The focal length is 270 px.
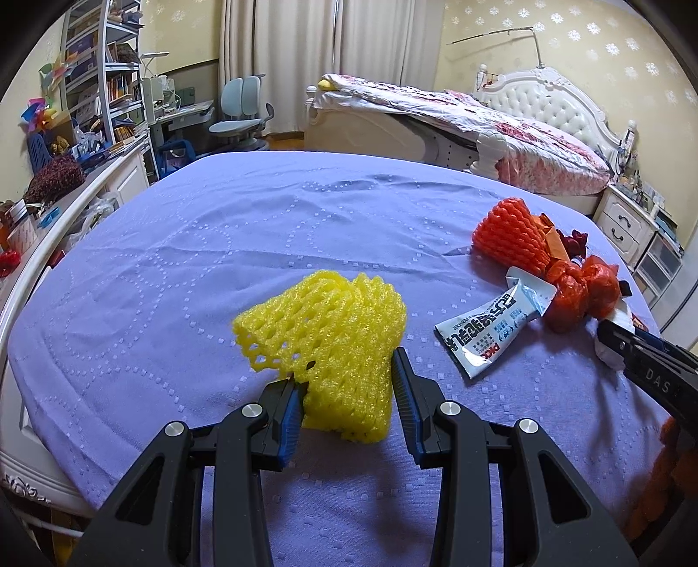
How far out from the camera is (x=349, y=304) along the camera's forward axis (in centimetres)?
10.2

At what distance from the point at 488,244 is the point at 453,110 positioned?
0.80 m

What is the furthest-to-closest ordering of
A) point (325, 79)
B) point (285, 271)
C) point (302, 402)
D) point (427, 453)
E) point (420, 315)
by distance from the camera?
point (325, 79) > point (285, 271) > point (420, 315) > point (302, 402) > point (427, 453)

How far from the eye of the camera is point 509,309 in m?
0.15

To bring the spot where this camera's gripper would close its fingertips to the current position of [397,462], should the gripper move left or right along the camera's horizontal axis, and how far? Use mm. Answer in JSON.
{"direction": "right", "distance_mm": 22}

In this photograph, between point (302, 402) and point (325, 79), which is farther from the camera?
point (325, 79)

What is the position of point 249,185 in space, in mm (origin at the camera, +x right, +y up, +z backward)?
(-127, 136, -300)

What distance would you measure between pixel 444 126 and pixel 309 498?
0.92 meters

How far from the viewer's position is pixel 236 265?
192 millimetres

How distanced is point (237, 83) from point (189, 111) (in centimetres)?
64.6

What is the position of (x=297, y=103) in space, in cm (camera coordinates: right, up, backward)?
(-54.6, 194.1, -219.4)

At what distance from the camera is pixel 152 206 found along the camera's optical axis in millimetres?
270

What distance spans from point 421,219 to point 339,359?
0.668ft

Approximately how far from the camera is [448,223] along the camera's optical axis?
255 mm

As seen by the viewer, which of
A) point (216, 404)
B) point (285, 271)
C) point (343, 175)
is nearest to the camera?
point (216, 404)

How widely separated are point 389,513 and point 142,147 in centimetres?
186.8

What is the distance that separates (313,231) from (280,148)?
2459 mm

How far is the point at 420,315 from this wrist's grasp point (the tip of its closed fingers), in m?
0.06

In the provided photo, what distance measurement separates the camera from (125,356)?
127 millimetres

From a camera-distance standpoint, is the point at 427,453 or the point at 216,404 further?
the point at 216,404

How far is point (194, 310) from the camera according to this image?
0.16m

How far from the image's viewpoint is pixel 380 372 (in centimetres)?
10.2

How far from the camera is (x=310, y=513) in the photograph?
0.09 meters

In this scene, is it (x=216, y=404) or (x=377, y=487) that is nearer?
(x=377, y=487)

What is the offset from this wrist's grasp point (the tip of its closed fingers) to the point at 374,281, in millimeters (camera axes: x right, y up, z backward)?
(11, 40, 13)

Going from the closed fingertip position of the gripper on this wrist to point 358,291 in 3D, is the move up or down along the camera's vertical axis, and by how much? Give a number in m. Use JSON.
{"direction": "up", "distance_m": 0.035}

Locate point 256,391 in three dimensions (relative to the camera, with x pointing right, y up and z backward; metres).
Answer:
(-0.049, -0.051, -0.127)
